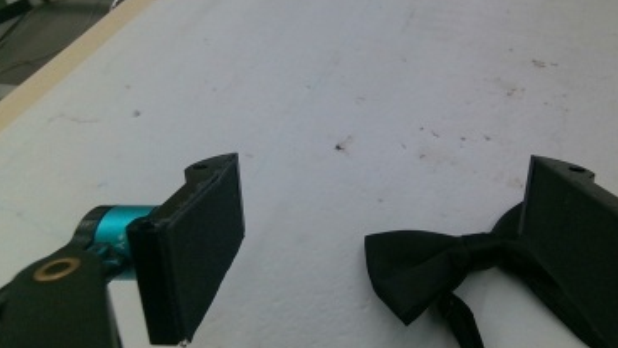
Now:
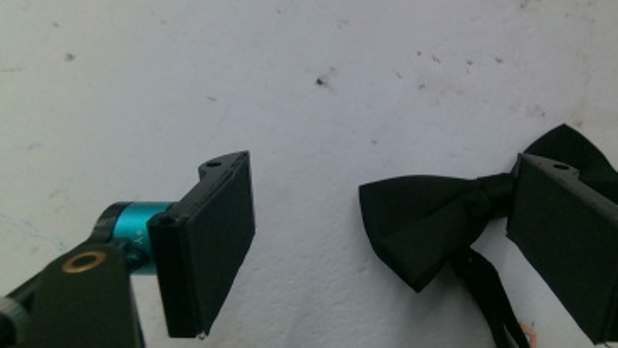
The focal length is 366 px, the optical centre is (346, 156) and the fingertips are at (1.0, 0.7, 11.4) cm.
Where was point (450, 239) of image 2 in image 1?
[437, 283]
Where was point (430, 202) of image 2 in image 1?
[423, 252]
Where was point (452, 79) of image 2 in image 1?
[448, 152]
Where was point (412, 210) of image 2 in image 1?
[406, 258]
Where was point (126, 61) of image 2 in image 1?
[182, 119]
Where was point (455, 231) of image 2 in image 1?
[441, 277]
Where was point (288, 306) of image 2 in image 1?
[300, 334]
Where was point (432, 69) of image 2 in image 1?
[431, 142]
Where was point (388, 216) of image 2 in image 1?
[387, 261]
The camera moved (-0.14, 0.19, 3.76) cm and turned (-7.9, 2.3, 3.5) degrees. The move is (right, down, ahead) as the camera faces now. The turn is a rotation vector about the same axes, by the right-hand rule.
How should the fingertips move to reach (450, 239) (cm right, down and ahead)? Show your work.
Match in image 1: (437, 283)
Lens distortion: small
Corrected for the turn = (437, 283) rotated by (7.9, -2.3, -3.5) degrees = (424, 223)
Shift in x = 424 - 450 = -26 px
Pixels from centre = 424 - 346 = 78 px
Depth = (focal length * move right - pixels from centre * move ahead) / shift = (366 * (-0.14) - 78 * 3.76) / (-26) = (-51.24 - 293.28) / (-26) = -344.52 / (-26) = 13.3 cm
Right of the camera = (x - centre x) * depth / focal length = (450 - 346) * 13.3 / 366 = 3.8 cm
Down from the camera = (y - centre y) * depth / focal length = (239 - 156) * 13.3 / 366 = 3.0 cm
From the fingertips = (right, down, depth) - fingertips = (3.8, 3.0, 13.3) - (1.0, 0.7, 11.4) = (2.8, 2.3, 1.9) cm
Would closing now pinch that exact spot? no
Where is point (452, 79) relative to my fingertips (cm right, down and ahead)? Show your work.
Match in image 1: (448, 152)
Lens distortion: small
Corrected for the turn = (448, 152) rotated by (7.9, -2.3, -3.5) degrees = (431, 96)
Shift in x = 431 - 452 = -21 px
Pixels from centre = 431 - 346 = 85 px
Depth = (focal length * move right - pixels from centre * move ahead) / shift = (366 * (-0.14) - 85 * 3.76) / (-21) = (-51.24 - 319.6) / (-21) = -370.84 / (-21) = 17.7 cm
Right of the camera = (x - centre x) * depth / focal length = (452 - 346) * 17.7 / 366 = 5.1 cm
Down from the camera = (y - centre y) * depth / focal length = (79 - 156) * 17.7 / 366 = -3.7 cm
From the fingertips = (right, down, depth) - fingertips = (5.1, -3.7, 17.7) - (1.0, 0.7, 11.4) = (4.1, -4.4, 6.3) cm
Would closing now pinch that exact spot? no
